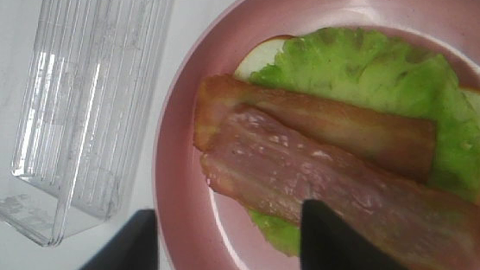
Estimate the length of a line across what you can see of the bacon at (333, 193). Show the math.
Physical size ≈ 13.0 cm
Endpoints: (211, 140), (478, 256)
Size in pixels = √((478 − 211)² + (256 − 140)²) = 291 px
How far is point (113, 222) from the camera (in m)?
0.311
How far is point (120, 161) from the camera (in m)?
0.309
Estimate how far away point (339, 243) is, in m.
0.092
